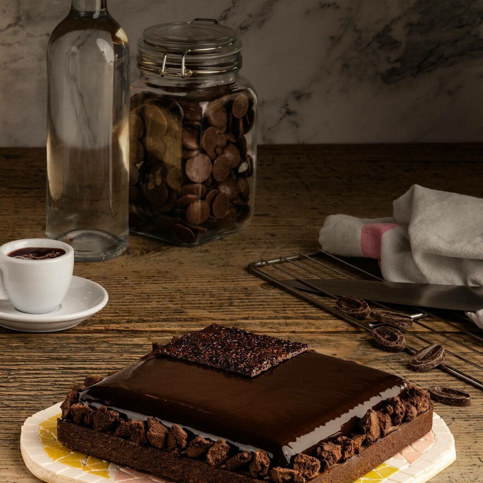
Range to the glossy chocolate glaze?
Approximately 28.9 inches.

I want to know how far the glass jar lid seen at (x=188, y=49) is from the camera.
Approximately 42.1 inches.

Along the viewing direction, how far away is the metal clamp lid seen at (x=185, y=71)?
Approximately 42.2 inches.

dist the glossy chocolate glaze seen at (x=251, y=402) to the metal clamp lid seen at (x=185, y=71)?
Approximately 16.8 inches.

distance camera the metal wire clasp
Approximately 41.8 inches.

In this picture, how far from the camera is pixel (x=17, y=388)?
Approximately 32.8 inches.

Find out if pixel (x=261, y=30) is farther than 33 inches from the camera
Yep.

